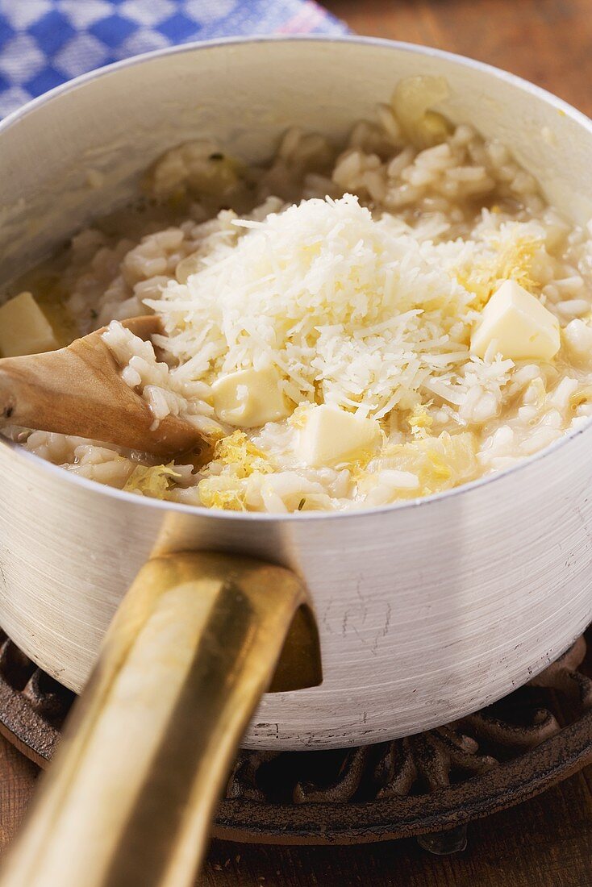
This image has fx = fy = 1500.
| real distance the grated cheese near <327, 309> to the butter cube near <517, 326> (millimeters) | 51 |
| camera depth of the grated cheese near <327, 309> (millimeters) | 406 |
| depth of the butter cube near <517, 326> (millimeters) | 405 |
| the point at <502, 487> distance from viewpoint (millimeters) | 320 |
